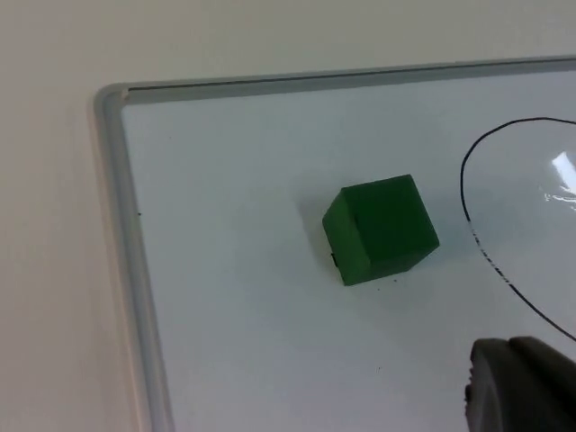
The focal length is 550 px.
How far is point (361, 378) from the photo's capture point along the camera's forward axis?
340mm

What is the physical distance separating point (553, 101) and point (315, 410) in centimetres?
33.9

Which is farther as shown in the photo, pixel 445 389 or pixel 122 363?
pixel 445 389

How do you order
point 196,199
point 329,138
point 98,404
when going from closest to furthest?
point 98,404, point 196,199, point 329,138

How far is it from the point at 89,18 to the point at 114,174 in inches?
5.16

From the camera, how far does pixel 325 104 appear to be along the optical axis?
420 mm

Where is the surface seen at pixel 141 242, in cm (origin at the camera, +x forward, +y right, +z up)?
(34.4, -9.3, -1.0)

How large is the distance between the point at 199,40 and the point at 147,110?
0.254 ft

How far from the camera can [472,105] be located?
455 millimetres

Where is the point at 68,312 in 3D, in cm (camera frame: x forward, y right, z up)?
(31.7, -12.7, -5.0)

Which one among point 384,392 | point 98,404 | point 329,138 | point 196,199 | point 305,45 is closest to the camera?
point 98,404

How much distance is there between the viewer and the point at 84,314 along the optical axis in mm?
319

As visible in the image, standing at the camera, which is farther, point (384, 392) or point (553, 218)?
point (553, 218)

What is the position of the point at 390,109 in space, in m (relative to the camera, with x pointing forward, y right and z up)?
(0.433, 0.077, 0.091)

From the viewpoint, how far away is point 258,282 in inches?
13.78

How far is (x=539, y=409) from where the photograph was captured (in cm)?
8.8

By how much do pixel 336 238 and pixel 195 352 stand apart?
11.2 cm

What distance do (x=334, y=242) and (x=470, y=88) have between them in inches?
7.95

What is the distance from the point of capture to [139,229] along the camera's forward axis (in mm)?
347

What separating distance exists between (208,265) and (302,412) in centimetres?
10.5

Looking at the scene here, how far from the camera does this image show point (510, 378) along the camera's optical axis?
9.8 centimetres

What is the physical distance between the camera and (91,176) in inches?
13.97

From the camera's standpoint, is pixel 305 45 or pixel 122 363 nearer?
pixel 122 363
